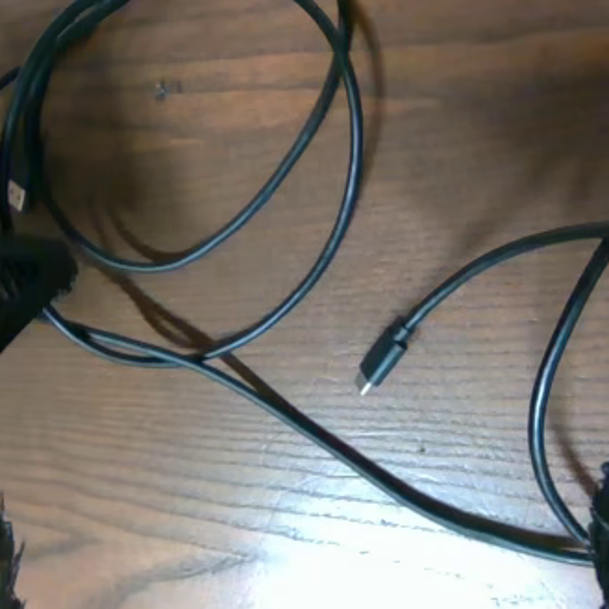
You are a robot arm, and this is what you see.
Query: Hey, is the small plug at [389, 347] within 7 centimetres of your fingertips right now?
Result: no
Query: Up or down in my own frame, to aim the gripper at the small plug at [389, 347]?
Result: down
